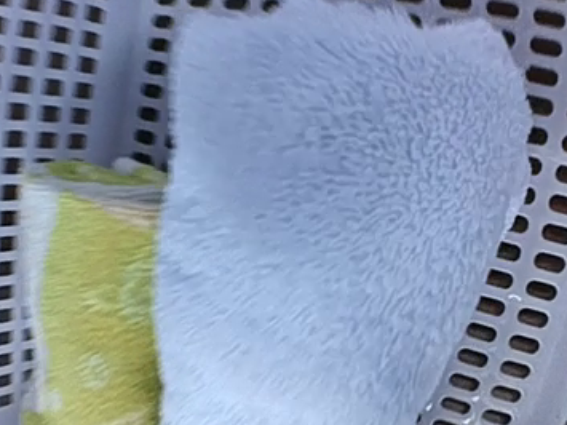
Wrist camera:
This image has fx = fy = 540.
dist the pale blue towel @ column 334, row 294 to the lime-green towel @ column 87, row 349 = 8.9 centimetres
the lime-green towel @ column 87, row 349 camera depth = 16.2 centimetres
distance between point column 37, row 51 and point column 388, row 141 = 14.5 centimetres
measured depth of point column 270, row 278 = 12.4 centimetres
line length point column 325, row 258 to point column 385, row 421 = 4.2 centimetres
